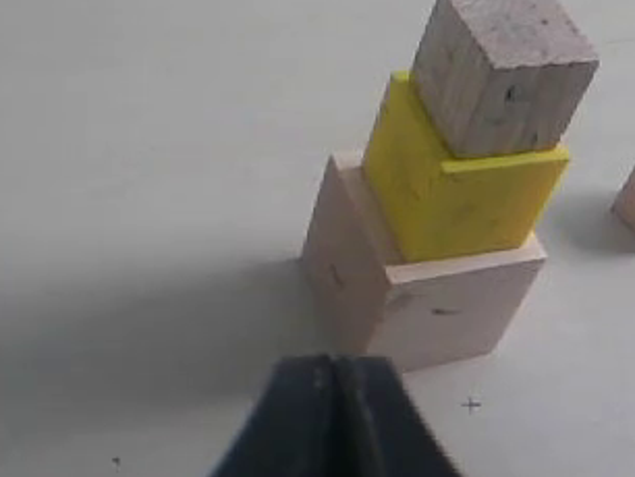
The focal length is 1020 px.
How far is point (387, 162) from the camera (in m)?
0.448
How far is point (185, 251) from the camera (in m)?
0.523
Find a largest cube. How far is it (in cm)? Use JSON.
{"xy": [416, 316], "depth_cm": 46.0}
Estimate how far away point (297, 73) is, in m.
0.638
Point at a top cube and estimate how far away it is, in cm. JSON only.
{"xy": [505, 63], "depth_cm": 37.7}
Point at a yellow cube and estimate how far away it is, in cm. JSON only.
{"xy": [449, 206], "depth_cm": 41.9}
